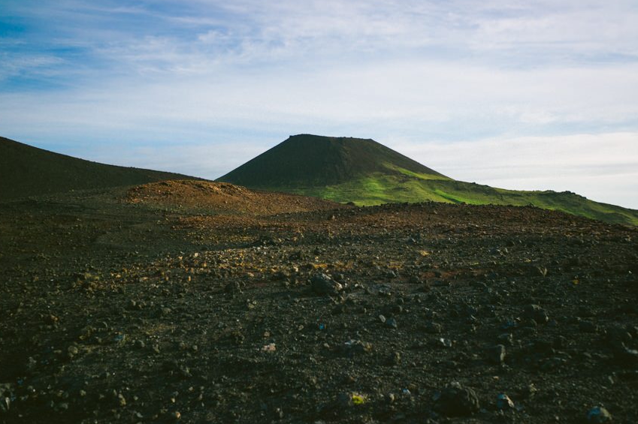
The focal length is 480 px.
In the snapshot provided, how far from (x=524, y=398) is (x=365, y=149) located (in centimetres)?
7443

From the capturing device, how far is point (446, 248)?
1295cm

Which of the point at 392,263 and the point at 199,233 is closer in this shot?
the point at 392,263

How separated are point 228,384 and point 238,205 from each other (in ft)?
81.3

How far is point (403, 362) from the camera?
5.67 m

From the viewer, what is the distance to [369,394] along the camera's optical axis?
4960 mm

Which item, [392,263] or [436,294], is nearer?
[436,294]

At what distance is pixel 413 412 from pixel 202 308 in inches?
180

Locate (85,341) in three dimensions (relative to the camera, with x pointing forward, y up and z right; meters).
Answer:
(6.86, -1.84, -3.32)

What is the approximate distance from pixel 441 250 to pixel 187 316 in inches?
293

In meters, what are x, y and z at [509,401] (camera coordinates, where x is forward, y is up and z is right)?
(4.53, -1.81, 1.81)

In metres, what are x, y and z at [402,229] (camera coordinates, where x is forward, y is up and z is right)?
(17.47, -0.63, 3.04)

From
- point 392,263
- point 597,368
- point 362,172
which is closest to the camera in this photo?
point 597,368

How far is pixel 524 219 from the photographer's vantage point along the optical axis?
19369mm

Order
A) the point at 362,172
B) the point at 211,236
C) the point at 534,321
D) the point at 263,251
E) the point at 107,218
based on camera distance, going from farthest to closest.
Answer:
the point at 362,172 → the point at 107,218 → the point at 211,236 → the point at 263,251 → the point at 534,321

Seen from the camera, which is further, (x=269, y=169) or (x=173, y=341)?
(x=269, y=169)

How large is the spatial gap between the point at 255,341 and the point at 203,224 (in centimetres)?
1416

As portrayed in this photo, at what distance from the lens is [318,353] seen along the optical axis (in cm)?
607

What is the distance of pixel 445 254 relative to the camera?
1221cm

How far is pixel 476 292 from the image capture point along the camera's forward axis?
27.1 ft

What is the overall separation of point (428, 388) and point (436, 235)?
10.9 m

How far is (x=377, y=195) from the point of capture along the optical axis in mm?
54238

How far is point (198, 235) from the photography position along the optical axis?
17.7 metres
